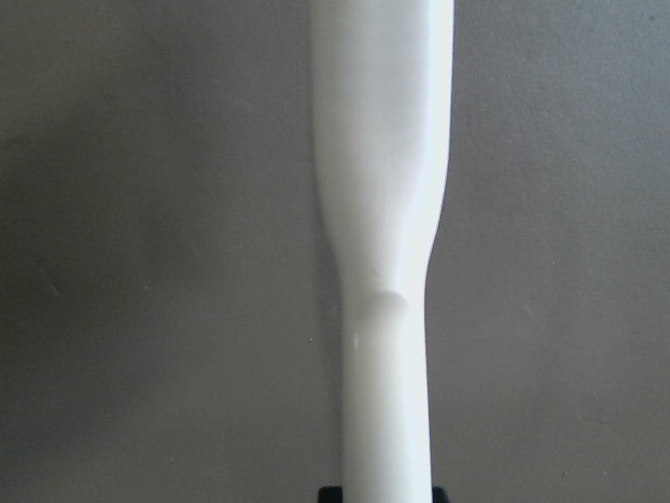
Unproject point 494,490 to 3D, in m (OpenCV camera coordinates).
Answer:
(0.085, 0.127, 0.265)

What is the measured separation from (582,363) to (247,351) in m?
0.172

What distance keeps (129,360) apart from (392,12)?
0.672 feet

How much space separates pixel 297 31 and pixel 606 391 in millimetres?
237

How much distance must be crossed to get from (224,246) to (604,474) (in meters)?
0.234

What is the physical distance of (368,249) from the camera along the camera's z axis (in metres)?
0.124

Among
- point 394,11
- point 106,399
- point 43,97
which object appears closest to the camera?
point 394,11

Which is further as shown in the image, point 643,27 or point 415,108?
point 643,27

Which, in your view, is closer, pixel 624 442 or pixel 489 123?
pixel 489 123

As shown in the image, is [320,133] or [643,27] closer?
[320,133]

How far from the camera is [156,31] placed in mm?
226

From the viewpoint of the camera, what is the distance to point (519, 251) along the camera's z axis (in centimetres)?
24.7

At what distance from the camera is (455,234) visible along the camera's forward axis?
244mm

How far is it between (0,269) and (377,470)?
21.6cm

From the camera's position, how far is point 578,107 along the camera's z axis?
236mm

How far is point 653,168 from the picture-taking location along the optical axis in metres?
0.242

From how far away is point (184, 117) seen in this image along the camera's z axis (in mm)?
232

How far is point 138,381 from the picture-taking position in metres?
0.251

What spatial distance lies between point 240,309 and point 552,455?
0.180 m

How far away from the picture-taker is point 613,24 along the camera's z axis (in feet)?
0.758

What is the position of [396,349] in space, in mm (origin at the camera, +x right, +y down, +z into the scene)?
(15, 24, 120)

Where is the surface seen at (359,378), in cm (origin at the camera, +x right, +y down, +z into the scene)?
(0.6, 3.1, 12.0)

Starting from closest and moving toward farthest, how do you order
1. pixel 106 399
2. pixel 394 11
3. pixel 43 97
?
1. pixel 394 11
2. pixel 43 97
3. pixel 106 399
